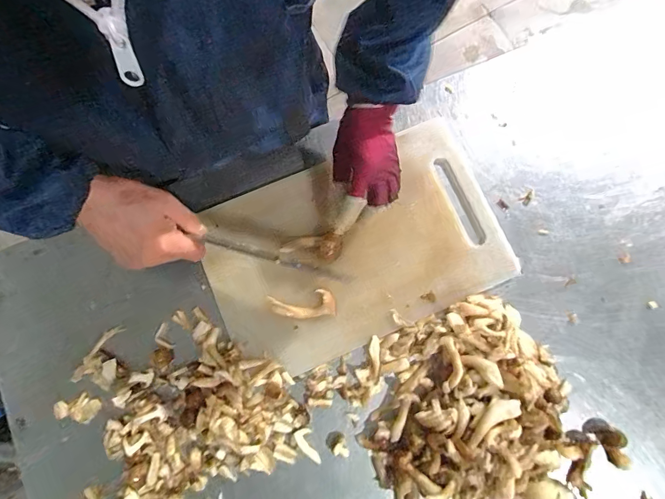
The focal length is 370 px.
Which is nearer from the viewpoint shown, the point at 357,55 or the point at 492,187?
the point at 357,55

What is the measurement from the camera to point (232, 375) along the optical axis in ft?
1.490

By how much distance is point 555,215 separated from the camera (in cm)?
52.2

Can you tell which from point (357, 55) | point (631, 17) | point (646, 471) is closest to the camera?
point (357, 55)

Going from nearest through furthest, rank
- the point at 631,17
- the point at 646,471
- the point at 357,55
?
the point at 357,55 → the point at 646,471 → the point at 631,17

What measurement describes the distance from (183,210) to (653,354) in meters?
0.604

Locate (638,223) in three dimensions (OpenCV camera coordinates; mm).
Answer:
(438, -37, 526)

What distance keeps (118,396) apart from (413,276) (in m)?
0.391

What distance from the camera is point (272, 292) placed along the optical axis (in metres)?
0.485

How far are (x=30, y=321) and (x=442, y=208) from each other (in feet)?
1.878

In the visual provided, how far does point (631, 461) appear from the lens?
45.8 cm

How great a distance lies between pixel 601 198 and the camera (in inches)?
20.87

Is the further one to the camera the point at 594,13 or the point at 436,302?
the point at 594,13

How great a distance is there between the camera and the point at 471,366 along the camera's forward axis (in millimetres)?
457

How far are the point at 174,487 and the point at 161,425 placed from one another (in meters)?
0.070

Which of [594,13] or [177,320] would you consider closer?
[177,320]

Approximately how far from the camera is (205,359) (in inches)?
18.18

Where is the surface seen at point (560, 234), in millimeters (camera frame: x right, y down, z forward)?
(318, -21, 514)

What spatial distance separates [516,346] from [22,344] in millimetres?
630

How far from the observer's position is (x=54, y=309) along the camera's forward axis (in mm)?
508

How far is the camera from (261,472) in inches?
17.69

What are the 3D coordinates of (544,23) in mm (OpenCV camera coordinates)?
(777, -825, 1345)

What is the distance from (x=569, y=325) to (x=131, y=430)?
1.861 ft
